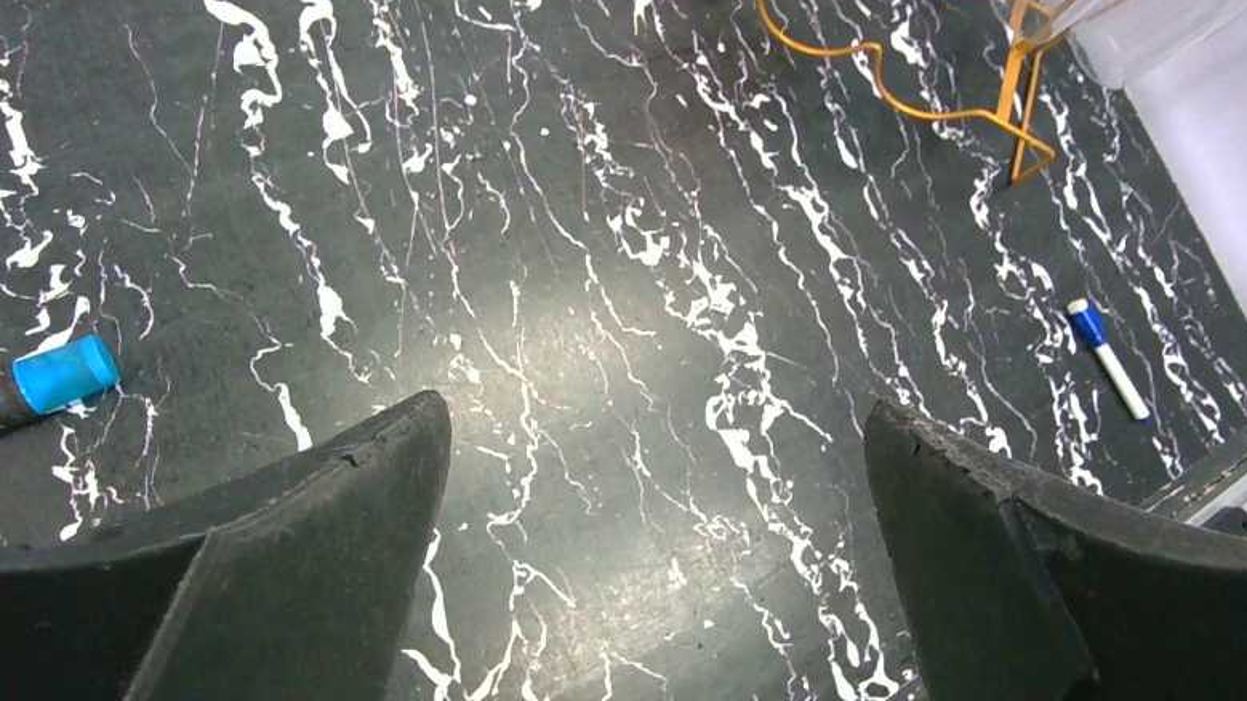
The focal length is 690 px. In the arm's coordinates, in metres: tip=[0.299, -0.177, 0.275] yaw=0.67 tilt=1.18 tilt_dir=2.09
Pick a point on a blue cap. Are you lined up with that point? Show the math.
Blue cap: pixel (63, 373)
Going straight down, the gripper lands at: (499, 476)
Gap right in the image: about -0.202 m
Gap up in the image: about 0.040 m
Image right, in the arm's axes = (cos(yaw), sin(yaw)) = (cos(0.67), sin(0.67)) = (0.784, 0.621)
Image up, in the arm's axes = (-sin(yaw), cos(yaw)) = (-0.621, 0.784)
Move = gap right * image right + gap up * image up = -0.202 * (0.784, 0.621) + 0.040 * (-0.621, 0.784) = (-0.183, -0.094) m
Target = tip + move = (0.299, -0.177) + (-0.183, -0.094) = (0.116, -0.271) m
Distance to move = sqrt((-0.183)^2 + (-0.094)^2) = 0.206 m
Lined up (within 0.02 m)? 0.206 >= 0.02, so no
